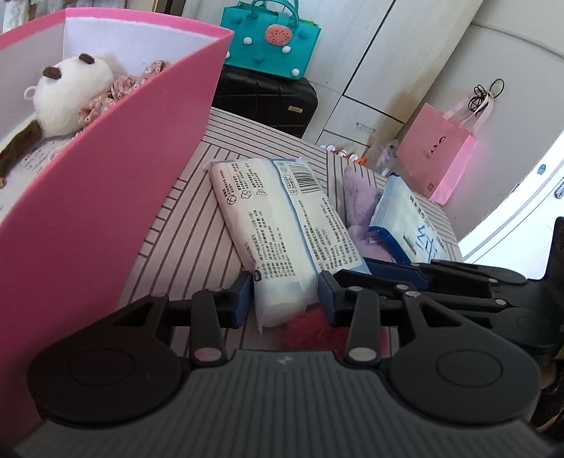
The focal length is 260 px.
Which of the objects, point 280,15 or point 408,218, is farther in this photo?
point 280,15

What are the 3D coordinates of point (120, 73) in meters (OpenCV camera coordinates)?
(-0.158, -0.139, 0.189)

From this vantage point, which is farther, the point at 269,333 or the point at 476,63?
the point at 476,63

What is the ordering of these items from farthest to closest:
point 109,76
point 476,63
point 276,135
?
point 476,63
point 276,135
point 109,76

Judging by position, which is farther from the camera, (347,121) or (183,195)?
(347,121)

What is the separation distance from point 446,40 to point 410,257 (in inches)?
43.36

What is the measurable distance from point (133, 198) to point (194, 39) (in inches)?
5.93

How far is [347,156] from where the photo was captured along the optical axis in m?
1.21

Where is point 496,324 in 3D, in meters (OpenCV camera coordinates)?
(0.100, 0.050, 0.085)

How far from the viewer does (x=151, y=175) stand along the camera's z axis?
0.421ft

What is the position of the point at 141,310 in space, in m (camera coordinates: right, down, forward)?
(-0.053, 0.035, 0.084)

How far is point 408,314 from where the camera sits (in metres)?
0.08

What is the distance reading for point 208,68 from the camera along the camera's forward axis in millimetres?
154

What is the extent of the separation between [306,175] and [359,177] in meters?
0.06

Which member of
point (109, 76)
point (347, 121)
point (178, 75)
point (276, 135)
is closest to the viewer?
point (178, 75)

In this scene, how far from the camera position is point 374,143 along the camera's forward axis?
111.6 centimetres

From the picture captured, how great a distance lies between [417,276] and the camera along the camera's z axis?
0.546ft

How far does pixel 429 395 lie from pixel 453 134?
889mm

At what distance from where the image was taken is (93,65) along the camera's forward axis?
153 millimetres

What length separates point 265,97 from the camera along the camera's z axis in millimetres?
759

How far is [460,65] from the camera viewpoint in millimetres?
767

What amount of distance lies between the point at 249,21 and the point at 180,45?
0.60m

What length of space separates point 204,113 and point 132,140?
132mm
